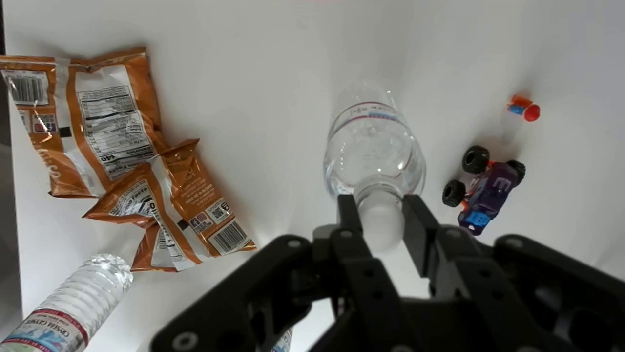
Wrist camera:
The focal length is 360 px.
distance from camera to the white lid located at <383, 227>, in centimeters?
16.8 cm
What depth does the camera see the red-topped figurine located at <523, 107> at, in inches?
12.4 in
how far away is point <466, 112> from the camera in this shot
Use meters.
0.340 m
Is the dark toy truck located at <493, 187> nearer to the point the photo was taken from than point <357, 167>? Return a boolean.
false
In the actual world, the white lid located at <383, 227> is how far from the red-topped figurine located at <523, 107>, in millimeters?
226 mm
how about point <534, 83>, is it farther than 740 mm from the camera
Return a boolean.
false
